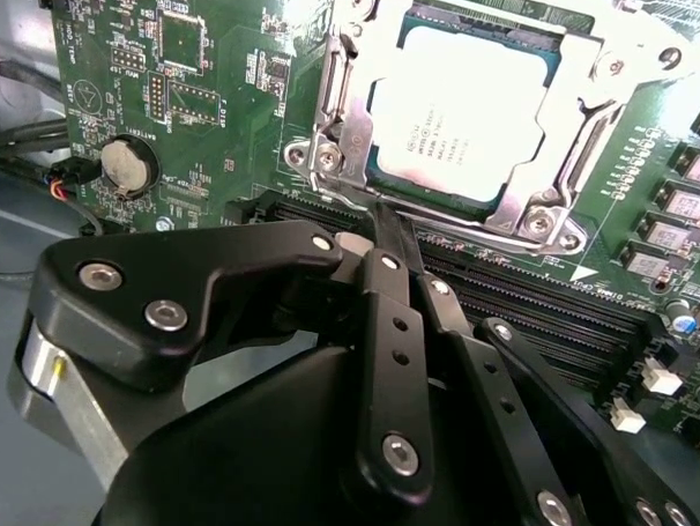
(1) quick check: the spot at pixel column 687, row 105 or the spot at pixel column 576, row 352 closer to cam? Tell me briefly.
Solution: The spot at pixel column 687, row 105 is nearer the lens.
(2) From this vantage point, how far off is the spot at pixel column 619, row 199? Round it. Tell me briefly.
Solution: Estimated at 14cm.
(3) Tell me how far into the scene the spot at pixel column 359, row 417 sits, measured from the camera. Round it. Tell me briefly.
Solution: Roughly 7cm.
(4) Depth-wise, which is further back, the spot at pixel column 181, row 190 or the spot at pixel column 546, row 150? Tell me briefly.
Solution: The spot at pixel column 181, row 190, it's more distant.
